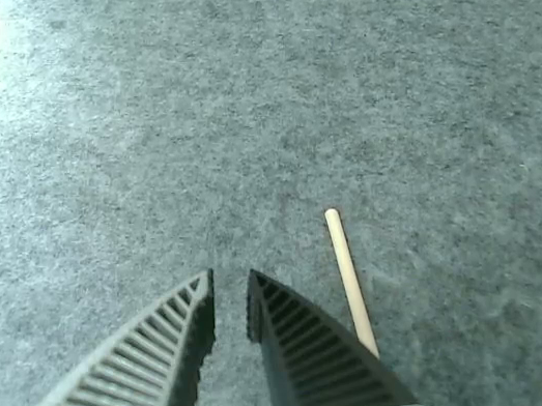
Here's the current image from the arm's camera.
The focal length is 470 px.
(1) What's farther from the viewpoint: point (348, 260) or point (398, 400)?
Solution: Point (348, 260)
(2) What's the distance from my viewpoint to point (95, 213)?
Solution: 21.0 centimeters
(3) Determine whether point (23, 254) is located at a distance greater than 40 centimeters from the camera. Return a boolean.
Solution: False
